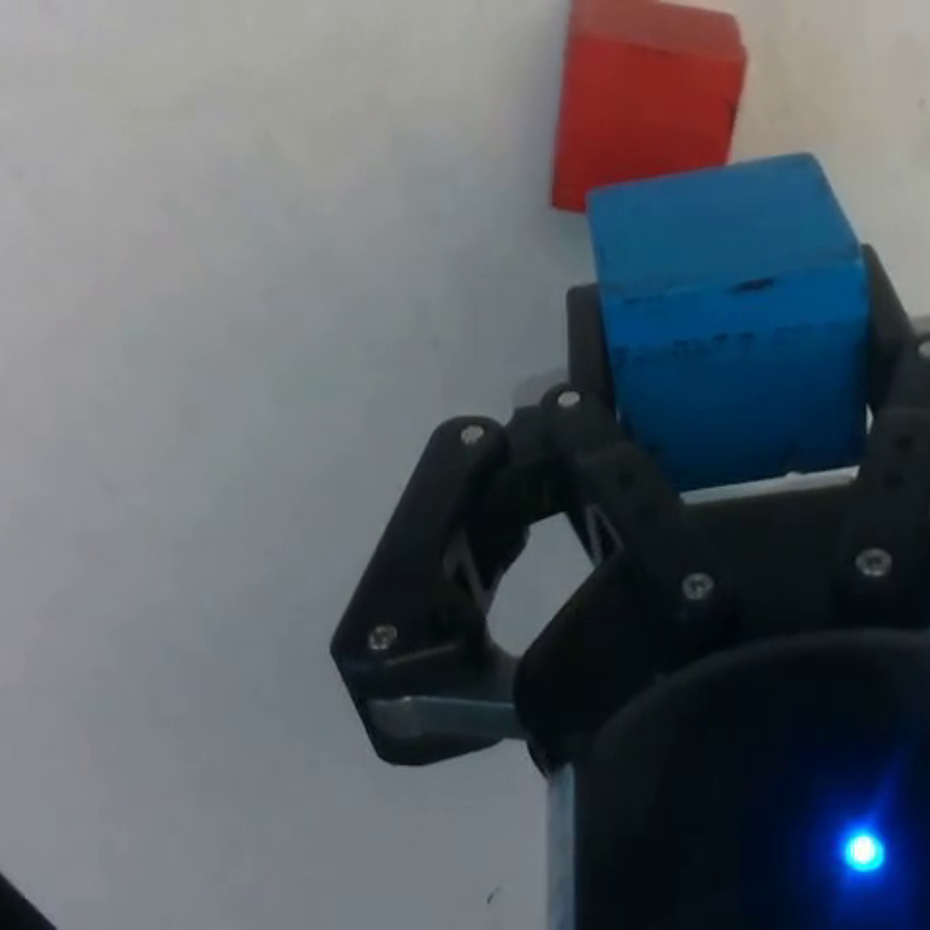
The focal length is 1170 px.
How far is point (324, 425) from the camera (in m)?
0.438
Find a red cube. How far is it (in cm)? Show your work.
Pixel: (653, 68)
Edges: (562, 100), (732, 118)
Size in pixels = sqrt((732 - 562)^2 + (118 - 100)^2) = 171 px
True size: about 4.6 cm
Distance = focal length * true size / size in pixels = 1170 * 4.6 / 171 = 31.5 cm
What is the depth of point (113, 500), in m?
0.459
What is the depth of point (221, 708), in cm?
52.3
